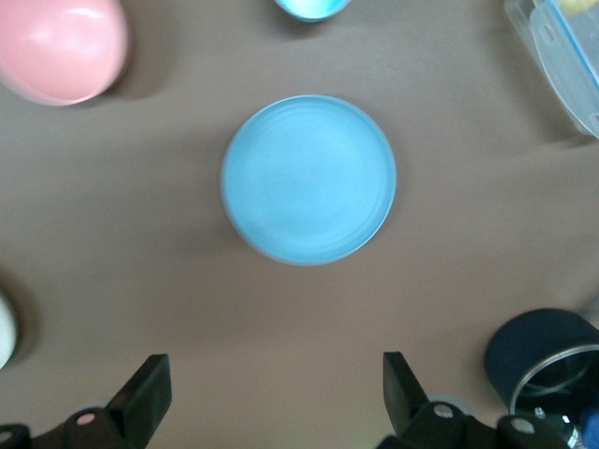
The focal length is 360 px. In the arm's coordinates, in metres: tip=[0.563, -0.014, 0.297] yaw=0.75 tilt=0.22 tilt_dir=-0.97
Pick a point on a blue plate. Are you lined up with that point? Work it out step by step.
Blue plate: pixel (309, 180)
Going straight down, the gripper lands at: (298, 193)
Error right in the image ≈ 0.014 m
Error up in the image ≈ 0.017 m
Image right, in the arm's axes = (cos(yaw), sin(yaw)) = (cos(0.75), sin(0.75)) = (0.732, 0.682)
Image up, in the arm's axes = (-sin(yaw), cos(yaw)) = (-0.682, 0.732)
Move = error right × image right + error up × image up = 0.014 × (0.732, 0.682) + 0.017 × (-0.682, 0.732) = (-0.001, 0.022) m
Goal = tip + move = (0.563, -0.014) + (-0.001, 0.022) = (0.562, 0.008) m
Length of the move = √((-0.001)² + 0.022²) = 0.022 m
Lined up (within 0.02 m)? 0.022 ≥ 0.02, so no
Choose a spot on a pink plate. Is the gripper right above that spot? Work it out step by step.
Pink plate: pixel (63, 47)
Going straight down, the gripper lands at: (298, 193)
Error right in the image ≈ -0.253 m
Error up in the image ≈ 0.169 m
Image right, in the arm's axes = (cos(yaw), sin(yaw)) = (cos(0.75), sin(0.75)) = (0.732, 0.682)
Image up, in the arm's axes = (-sin(yaw), cos(yaw)) = (-0.682, 0.732)
Move = error right × image right + error up × image up = -0.253 × (0.732, 0.682) + 0.169 × (-0.682, 0.732) = (-0.300, -0.049) m
Goal = tip + move = (0.563, -0.014) + (-0.300, -0.049) = (0.263, -0.063) m
Length of the move = √((-0.300)² + (-0.049)²) = 0.304 m
Lined up (within 0.02 m)? 0.304 ≥ 0.02, so no
